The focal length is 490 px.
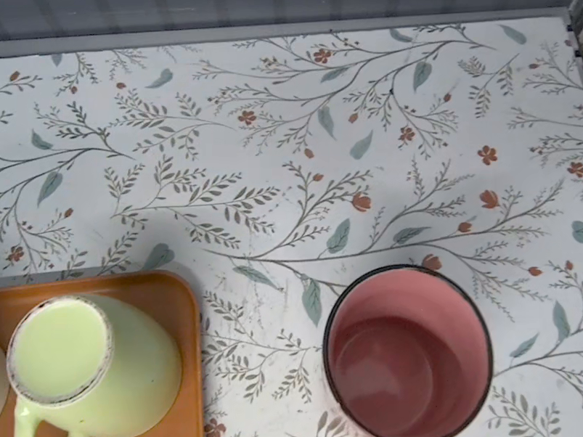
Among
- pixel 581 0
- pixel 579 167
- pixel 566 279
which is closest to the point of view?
pixel 566 279

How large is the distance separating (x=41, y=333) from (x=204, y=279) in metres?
0.138

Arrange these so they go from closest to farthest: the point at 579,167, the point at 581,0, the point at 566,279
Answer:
the point at 566,279
the point at 579,167
the point at 581,0

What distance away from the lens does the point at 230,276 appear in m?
0.390

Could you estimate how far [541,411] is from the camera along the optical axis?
335 mm

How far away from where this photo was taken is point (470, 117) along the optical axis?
0.436 meters

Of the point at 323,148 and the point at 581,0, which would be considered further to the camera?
the point at 581,0

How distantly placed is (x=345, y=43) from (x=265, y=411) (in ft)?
1.057

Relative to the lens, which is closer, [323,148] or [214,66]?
[323,148]

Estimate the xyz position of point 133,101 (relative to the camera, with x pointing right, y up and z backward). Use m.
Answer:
(-0.145, 0.100, -0.462)

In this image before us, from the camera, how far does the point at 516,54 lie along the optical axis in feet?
1.510

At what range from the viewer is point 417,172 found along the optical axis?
417 millimetres

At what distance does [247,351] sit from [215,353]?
0.079 ft

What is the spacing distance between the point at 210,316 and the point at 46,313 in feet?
0.421

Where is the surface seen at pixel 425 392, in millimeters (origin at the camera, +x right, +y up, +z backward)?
(95, -114, -334)

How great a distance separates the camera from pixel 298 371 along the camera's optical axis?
35.8 cm

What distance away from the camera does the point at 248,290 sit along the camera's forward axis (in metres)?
0.384

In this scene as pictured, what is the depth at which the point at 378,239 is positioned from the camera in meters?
0.395

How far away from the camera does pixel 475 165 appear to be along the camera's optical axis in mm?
417

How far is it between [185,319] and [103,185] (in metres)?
0.139

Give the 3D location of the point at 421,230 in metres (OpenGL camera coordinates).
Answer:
(0.106, -0.010, -0.396)

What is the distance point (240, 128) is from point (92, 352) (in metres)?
0.238

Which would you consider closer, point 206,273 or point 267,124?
point 206,273
